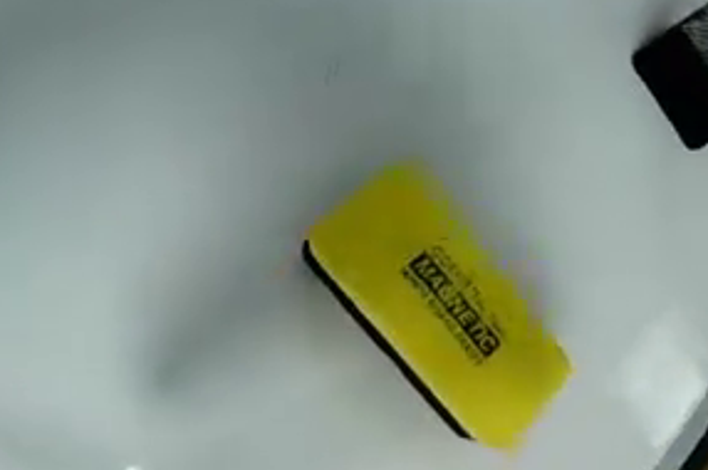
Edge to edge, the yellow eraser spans 2.0 inches.
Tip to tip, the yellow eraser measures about 4.3 inches.
